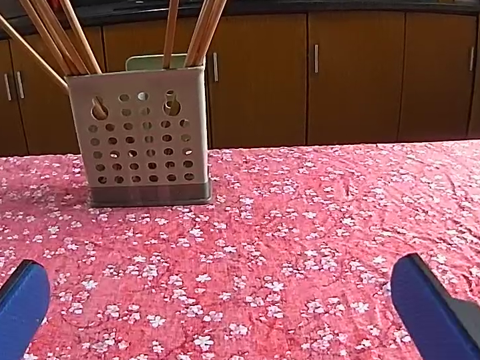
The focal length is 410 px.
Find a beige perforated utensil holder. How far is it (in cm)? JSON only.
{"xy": [141, 123], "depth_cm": 38.2}
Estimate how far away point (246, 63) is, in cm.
149.0
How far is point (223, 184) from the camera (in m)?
0.456
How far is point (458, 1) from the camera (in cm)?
165.4
